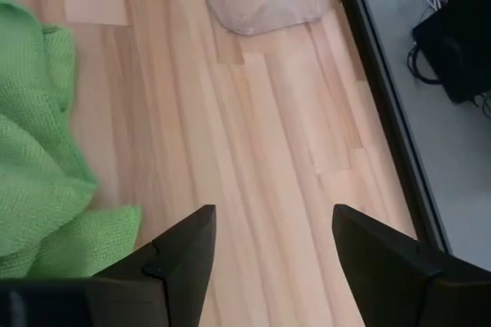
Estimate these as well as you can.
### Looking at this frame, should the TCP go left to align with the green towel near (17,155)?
Yep

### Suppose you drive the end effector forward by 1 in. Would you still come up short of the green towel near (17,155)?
Yep

